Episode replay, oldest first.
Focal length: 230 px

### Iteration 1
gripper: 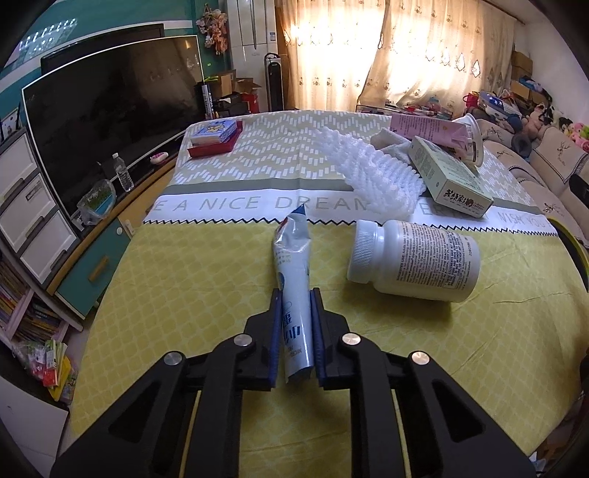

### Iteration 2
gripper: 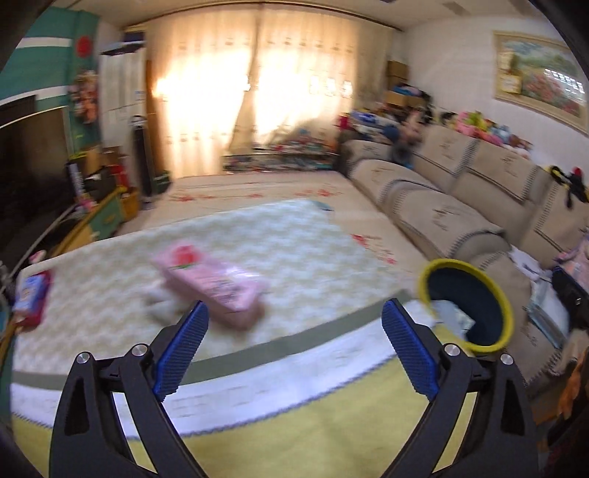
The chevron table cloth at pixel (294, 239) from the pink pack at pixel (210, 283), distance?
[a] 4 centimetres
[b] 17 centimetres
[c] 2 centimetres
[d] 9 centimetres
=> [b] 17 centimetres
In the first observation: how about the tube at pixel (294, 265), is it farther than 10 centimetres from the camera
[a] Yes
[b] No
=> [a] Yes
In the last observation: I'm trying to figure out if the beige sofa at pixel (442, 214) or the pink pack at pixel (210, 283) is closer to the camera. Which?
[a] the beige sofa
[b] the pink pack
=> [b] the pink pack
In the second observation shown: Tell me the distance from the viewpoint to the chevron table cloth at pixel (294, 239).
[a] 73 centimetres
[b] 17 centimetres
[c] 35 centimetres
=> [c] 35 centimetres
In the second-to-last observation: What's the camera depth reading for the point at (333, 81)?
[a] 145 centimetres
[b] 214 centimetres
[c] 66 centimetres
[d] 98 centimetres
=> [b] 214 centimetres
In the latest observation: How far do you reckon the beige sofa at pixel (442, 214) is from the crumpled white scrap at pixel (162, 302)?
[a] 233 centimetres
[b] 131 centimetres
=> [b] 131 centimetres
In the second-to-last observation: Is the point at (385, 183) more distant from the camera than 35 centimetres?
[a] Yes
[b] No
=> [b] No
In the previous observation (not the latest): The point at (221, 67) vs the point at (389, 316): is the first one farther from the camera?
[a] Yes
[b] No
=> [a] Yes
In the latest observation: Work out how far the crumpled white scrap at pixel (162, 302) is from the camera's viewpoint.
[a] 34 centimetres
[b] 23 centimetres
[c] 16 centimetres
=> [b] 23 centimetres
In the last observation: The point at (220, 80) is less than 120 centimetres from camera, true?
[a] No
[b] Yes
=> [a] No
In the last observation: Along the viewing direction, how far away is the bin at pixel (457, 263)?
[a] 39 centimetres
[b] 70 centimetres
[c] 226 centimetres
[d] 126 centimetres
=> [a] 39 centimetres
